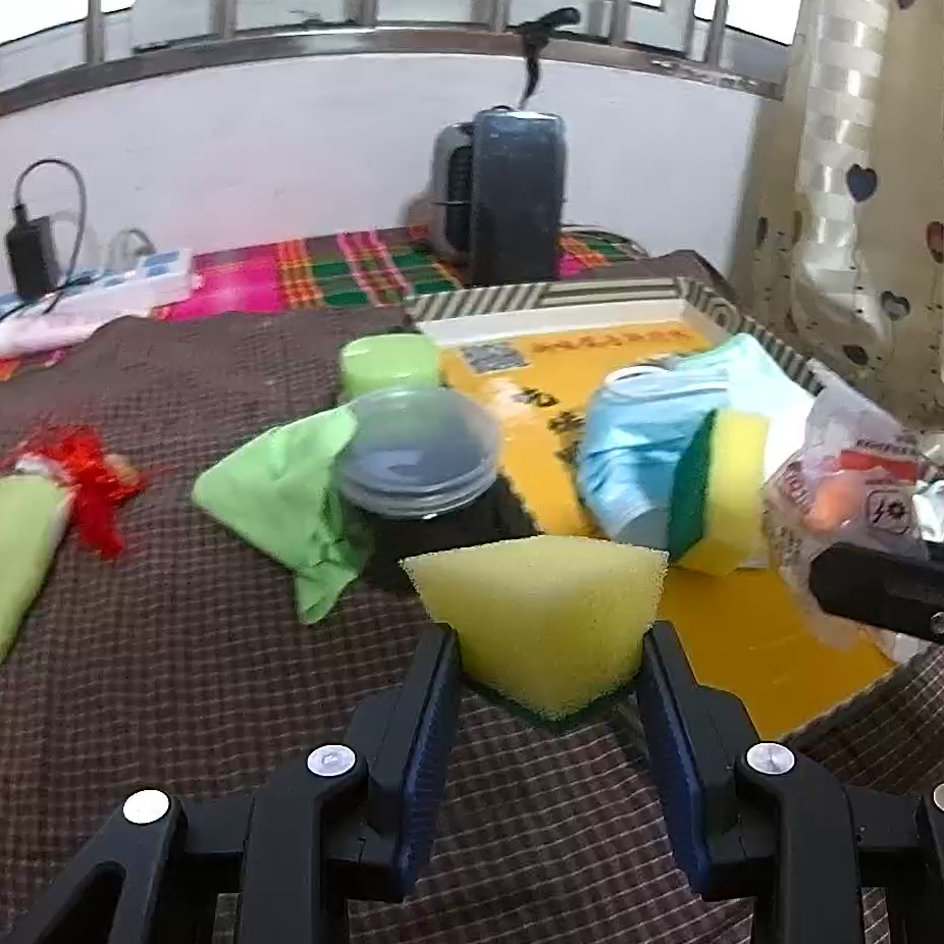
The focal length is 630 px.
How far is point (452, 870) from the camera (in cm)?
16.6
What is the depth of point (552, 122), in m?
0.470
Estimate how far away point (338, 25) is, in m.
0.494
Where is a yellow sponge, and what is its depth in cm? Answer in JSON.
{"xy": [547, 615], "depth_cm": 10.1}
